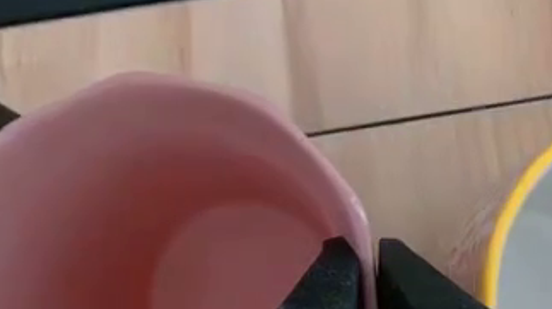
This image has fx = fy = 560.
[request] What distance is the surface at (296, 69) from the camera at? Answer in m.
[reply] 0.272m
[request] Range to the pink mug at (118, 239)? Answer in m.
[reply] 0.145m
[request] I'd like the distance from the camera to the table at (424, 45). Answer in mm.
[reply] 271mm
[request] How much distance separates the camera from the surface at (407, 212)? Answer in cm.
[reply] 21.2cm
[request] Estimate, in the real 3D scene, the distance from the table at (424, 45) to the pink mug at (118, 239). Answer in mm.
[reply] 187mm
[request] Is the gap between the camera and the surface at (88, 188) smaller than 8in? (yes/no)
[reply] yes
